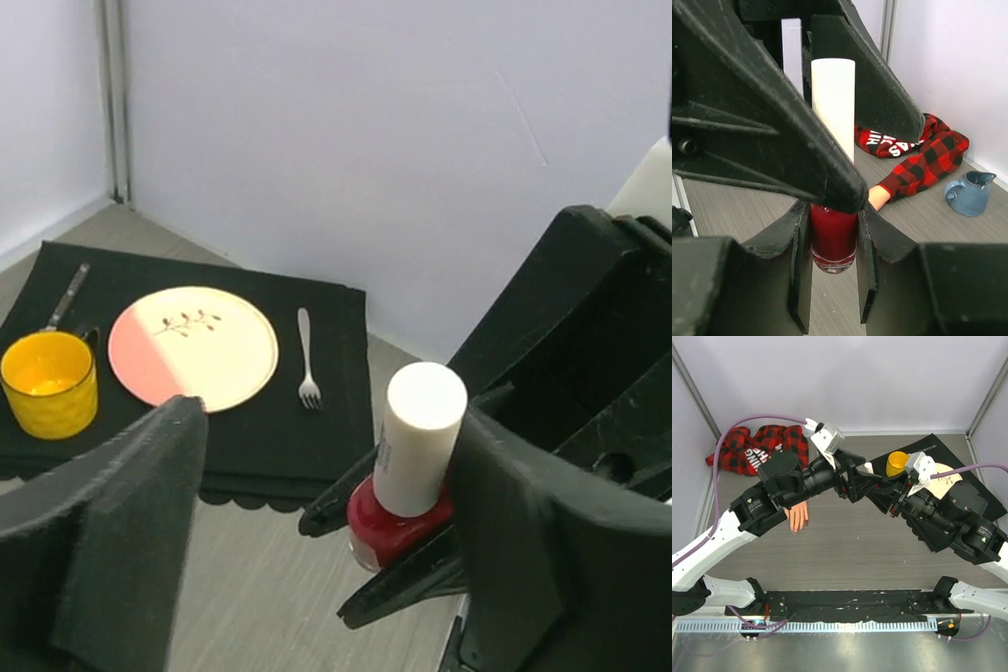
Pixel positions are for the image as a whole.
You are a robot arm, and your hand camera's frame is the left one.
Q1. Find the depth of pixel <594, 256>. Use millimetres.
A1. Around 147 millimetres.

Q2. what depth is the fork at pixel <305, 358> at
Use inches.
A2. Around 29.7 inches.

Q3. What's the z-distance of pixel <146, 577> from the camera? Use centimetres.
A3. Around 10.1 centimetres.

